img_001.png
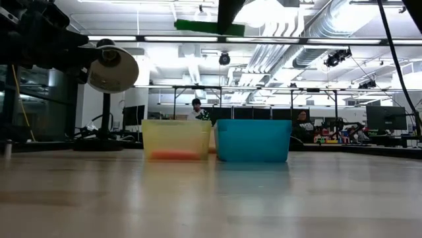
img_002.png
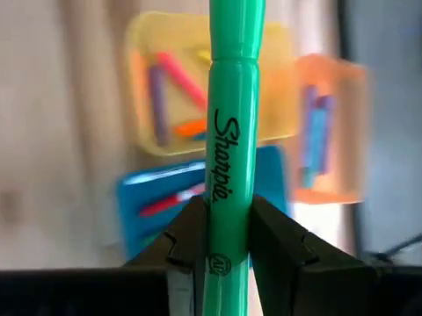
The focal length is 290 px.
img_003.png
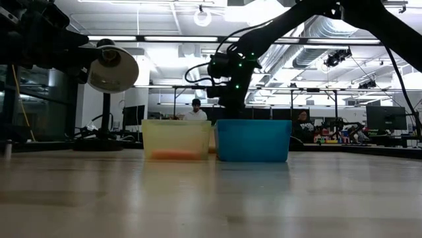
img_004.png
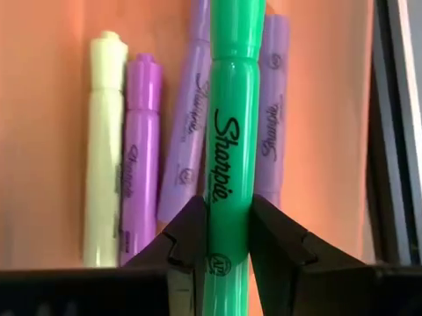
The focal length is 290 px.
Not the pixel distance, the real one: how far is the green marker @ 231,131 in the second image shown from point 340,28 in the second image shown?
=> about 465 mm
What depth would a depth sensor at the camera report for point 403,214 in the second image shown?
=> about 2149 mm
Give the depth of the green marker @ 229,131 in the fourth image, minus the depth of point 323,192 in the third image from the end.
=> -359 mm
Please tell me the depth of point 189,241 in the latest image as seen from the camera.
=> about 70 mm
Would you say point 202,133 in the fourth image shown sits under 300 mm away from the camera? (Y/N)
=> Y
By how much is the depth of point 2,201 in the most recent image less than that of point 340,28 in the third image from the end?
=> 316 mm
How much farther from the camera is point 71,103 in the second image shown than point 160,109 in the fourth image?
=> 114 mm
